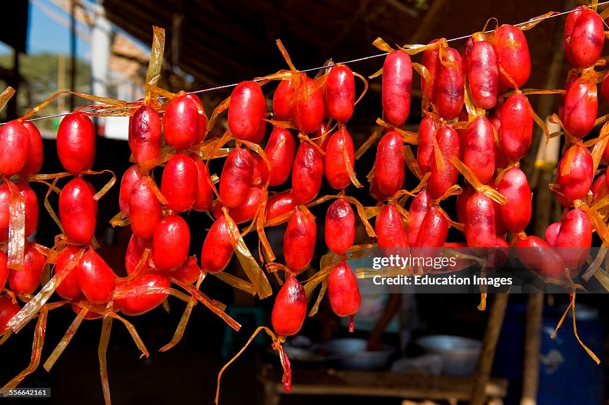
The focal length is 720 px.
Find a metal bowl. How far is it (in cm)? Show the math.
Location: (356, 354)
Endpoints: (323, 347), (388, 359)
Span in pixels = sqrt((388 - 323)**2 + (359 - 347)**2) = 66 px
Real span ~ 34.0 cm
Depth = focal length * real span / span in pixels = 720 * 34.0 / 66 = 370.9 cm
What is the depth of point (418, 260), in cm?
192.8
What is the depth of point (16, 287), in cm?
201.5
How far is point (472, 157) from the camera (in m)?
1.861
